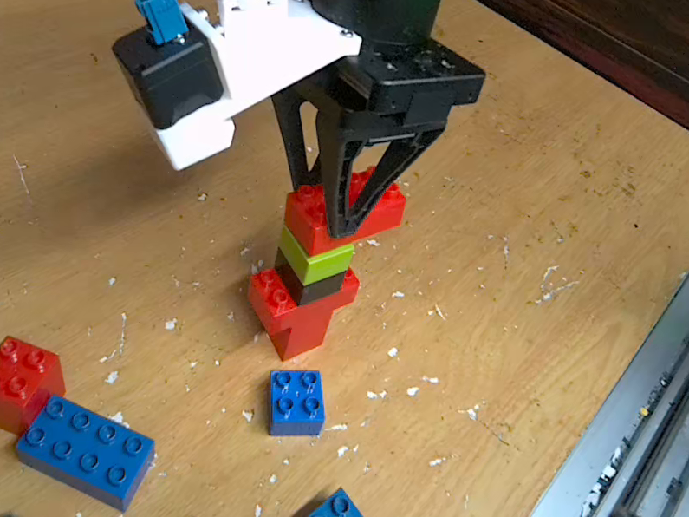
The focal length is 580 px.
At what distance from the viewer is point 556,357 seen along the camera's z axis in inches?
18.02

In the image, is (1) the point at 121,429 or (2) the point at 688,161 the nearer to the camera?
(1) the point at 121,429

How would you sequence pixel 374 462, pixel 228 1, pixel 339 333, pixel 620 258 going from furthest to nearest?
1. pixel 620 258
2. pixel 339 333
3. pixel 374 462
4. pixel 228 1

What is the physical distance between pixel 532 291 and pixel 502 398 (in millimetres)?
107

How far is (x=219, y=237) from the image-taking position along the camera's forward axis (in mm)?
439

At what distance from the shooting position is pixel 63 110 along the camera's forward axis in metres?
0.477

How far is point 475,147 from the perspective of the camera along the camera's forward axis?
1.958ft

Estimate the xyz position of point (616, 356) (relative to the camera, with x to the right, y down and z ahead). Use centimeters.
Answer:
(20.7, 6.8, 47.4)

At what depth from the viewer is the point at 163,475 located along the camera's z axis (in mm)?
327

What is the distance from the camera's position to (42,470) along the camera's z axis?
0.307 m

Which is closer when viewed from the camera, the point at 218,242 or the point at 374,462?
the point at 374,462

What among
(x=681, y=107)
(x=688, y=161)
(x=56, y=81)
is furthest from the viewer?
(x=681, y=107)

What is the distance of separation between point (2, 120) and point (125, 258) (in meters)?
0.171

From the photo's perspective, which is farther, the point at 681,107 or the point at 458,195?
the point at 681,107

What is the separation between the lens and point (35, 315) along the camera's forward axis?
36.1 cm

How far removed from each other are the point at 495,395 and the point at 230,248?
212 millimetres

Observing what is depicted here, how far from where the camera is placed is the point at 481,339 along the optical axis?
447mm

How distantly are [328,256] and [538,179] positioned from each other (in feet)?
1.102

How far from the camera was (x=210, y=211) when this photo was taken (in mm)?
452

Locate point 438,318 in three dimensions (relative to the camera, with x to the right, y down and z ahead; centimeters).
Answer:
(6.8, 4.0, 44.8)

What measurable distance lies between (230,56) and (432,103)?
0.292ft

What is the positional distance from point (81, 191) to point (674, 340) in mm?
484

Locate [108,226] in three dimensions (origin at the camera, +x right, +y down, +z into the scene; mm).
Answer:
(-175, -23, 417)
